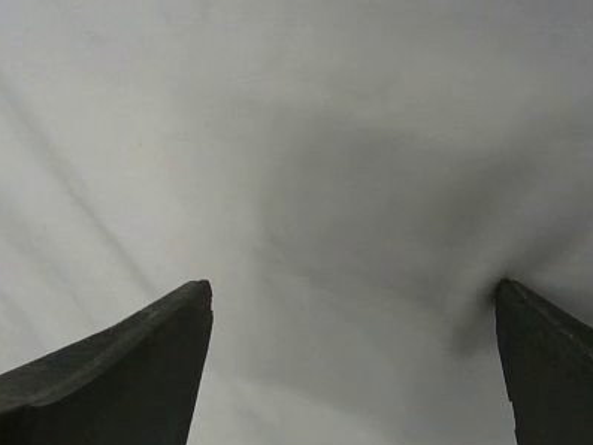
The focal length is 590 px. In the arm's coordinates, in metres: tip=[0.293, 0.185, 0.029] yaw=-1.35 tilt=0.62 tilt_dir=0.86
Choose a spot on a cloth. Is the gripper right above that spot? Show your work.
Cloth: pixel (345, 88)
Going straight down, the gripper lands at: (376, 269)
Offset right in the image: about -0.008 m
Offset up in the image: about 0.050 m
Image right, in the arm's axes = (cos(yaw), sin(yaw)) = (cos(-1.35), sin(-1.35)) = (0.219, -0.976)
Image up, in the arm's axes = (-sin(yaw), cos(yaw)) = (0.976, 0.219)
Move = offset right * image right + offset up * image up = -0.008 * (0.219, -0.976) + 0.050 * (0.976, 0.219) = (0.047, 0.019) m
Goal = tip + move = (0.293, 0.185) + (0.047, 0.019) = (0.340, 0.204) m
Length of the move = sqrt(0.047^2 + 0.019^2) = 0.051 m
Lined up (within 0.02 m)? 0.051 >= 0.02, so no
